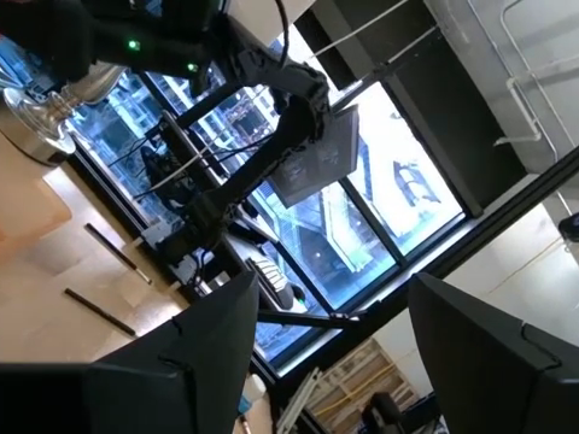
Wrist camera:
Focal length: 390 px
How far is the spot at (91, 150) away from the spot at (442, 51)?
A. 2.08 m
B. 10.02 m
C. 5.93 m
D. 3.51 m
D

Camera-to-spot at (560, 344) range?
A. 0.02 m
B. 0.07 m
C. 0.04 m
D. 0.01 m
B

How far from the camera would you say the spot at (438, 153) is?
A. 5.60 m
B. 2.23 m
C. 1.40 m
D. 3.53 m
D

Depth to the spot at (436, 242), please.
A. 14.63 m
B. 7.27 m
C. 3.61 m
C

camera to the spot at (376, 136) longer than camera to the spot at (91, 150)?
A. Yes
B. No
A

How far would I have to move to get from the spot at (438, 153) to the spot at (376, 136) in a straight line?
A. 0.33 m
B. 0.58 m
B

